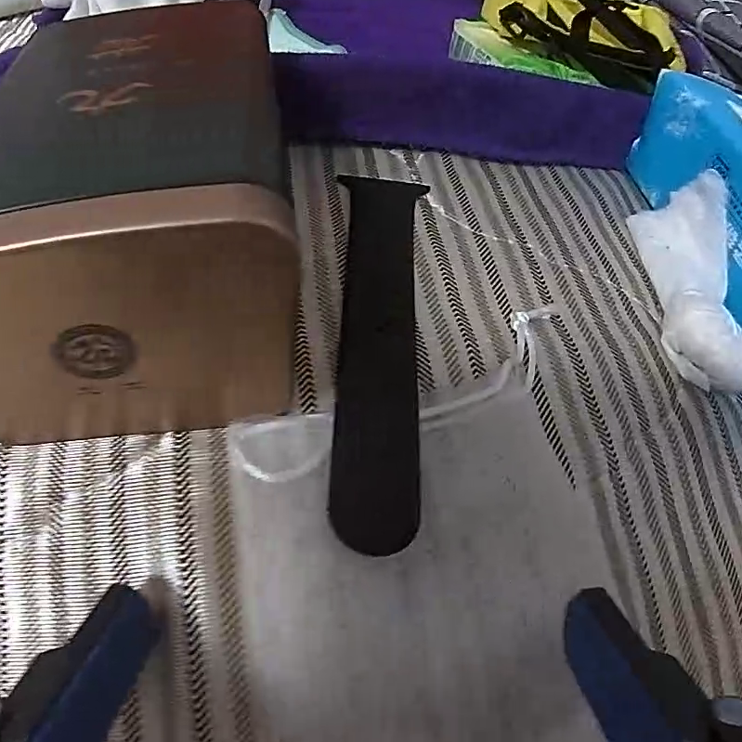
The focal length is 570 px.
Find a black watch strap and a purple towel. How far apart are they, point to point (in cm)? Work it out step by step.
Black watch strap: pixel (378, 349), depth: about 15.3 cm
Purple towel: pixel (444, 100), depth: about 18.2 cm
Gap in the image plane: about 10.3 cm
Depth gap = 18.2 - 15.3 = 2.9 cm
Distance = sqrt(gap in the image plane^2 + depth gap^2) = sqrt(10.3^2 + 2.9^2) = 10.7 cm
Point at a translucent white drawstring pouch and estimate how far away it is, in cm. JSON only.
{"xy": [423, 684], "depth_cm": 11.5}
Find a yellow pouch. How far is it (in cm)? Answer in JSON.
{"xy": [566, 8], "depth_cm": 20.7}
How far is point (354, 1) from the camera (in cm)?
27.1
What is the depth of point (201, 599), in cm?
11.8
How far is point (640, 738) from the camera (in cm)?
7.2
